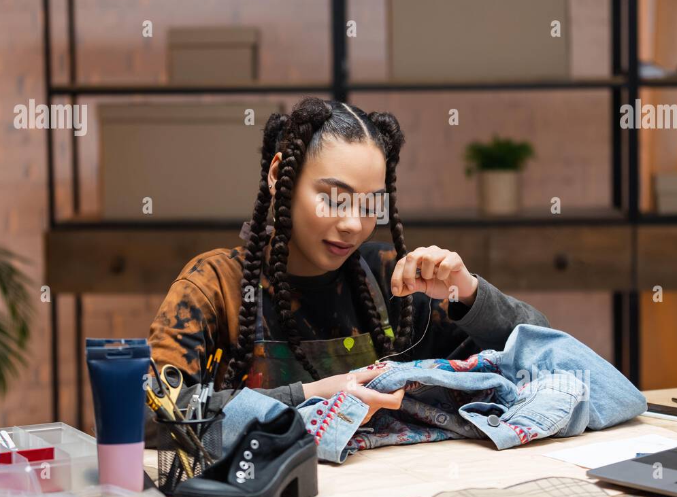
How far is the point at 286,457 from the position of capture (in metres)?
0.99

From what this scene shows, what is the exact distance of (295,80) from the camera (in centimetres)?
370

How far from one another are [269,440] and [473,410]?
0.38 m

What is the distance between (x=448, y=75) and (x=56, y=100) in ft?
4.88

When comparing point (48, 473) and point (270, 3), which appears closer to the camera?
point (48, 473)

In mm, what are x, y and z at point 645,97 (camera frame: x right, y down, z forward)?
(1283, -632, 3706)

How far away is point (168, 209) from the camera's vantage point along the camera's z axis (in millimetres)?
3145

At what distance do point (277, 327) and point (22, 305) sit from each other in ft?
7.32

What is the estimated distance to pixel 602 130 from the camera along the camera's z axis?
12.3 ft

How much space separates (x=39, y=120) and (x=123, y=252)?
0.87 meters

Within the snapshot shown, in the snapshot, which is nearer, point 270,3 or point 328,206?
point 328,206

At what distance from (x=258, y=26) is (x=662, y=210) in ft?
5.75

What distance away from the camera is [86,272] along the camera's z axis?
313 cm

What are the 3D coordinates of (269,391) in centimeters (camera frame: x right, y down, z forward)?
(-10, 21, 133)

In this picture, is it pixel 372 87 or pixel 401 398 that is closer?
pixel 401 398

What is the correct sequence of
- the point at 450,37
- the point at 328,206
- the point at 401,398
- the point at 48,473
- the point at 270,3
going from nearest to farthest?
the point at 48,473 < the point at 401,398 < the point at 328,206 < the point at 450,37 < the point at 270,3

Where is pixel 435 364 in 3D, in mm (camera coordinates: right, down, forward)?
(146, 173, 1337)

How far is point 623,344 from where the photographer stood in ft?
10.7

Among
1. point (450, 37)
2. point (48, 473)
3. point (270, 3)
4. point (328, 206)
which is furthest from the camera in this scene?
point (270, 3)

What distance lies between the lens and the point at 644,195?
3.85m

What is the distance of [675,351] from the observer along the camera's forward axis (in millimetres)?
3827

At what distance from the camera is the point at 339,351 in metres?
1.58

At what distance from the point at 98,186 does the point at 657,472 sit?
266cm
